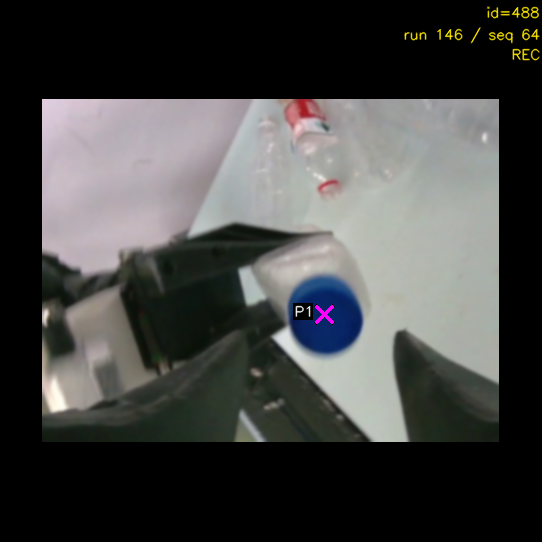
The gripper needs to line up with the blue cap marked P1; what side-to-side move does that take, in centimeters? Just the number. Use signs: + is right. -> +0.2
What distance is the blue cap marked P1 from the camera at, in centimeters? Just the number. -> 13.8
